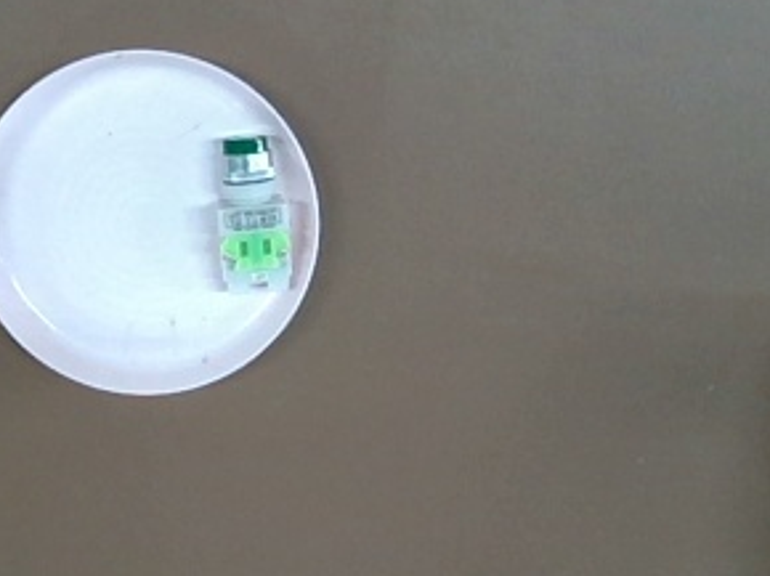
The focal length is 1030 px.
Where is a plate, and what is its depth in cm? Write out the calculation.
Pixel: (91, 226)
Edges: (143, 51), (143, 394)
Size in pixels = 394 - 51 = 343 px
Actual size ~ 18.6 cm
Depth = focal length * actual size / size in pixels = 1030 * 18.6 / 343 = 55.9 cm
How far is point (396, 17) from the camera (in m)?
0.54
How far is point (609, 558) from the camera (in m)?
0.61
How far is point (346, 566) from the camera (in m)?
0.61
